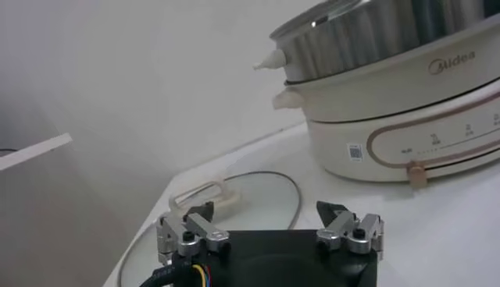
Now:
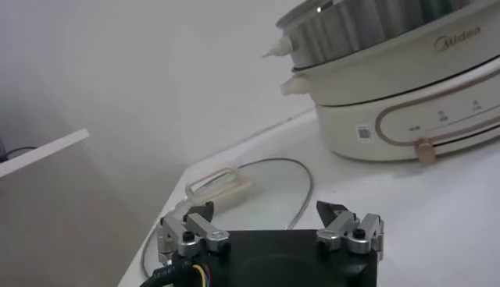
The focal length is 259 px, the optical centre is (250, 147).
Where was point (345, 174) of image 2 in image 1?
[335, 193]
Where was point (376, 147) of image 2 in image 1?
[368, 167]
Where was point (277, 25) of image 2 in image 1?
[271, 37]
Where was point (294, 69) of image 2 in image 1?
[286, 83]
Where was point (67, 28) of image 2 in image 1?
[56, 28]
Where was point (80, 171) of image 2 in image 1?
[62, 176]
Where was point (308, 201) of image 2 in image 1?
[296, 218]
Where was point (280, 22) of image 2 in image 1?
[273, 34]
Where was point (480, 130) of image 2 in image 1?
[473, 155]
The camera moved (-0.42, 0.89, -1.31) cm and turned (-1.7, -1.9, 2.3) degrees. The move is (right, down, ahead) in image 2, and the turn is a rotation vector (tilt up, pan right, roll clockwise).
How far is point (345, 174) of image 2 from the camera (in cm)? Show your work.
In image 1: (335, 193)
Lens distortion: small
With the camera's turn undone = (335, 193) rotated by (1.7, 1.9, -2.3) degrees = (346, 182)
Shift in y = 182 − 174 = 8 px, too small to triangulate
Depth by eye ≈ 35.5 cm
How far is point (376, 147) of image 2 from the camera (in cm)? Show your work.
In image 1: (368, 167)
Lens distortion: small
With the camera's turn undone = (368, 167) rotated by (1.7, 1.9, -2.3) degrees = (379, 155)
Shift in y = 155 − 147 = 8 px, too small to triangulate
Depth by eye ≈ 31.1 cm
